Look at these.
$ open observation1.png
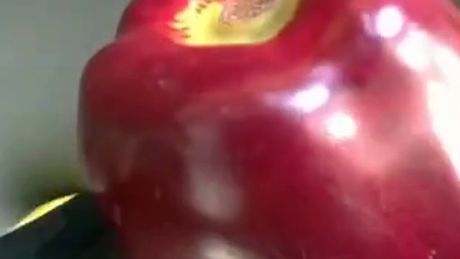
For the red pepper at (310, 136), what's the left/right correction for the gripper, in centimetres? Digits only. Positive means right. -0.8
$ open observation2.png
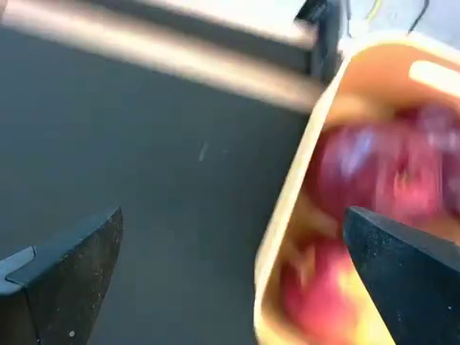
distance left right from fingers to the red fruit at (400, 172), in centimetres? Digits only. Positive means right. +12.0
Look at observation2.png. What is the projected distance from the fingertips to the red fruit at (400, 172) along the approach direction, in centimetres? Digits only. 10.5
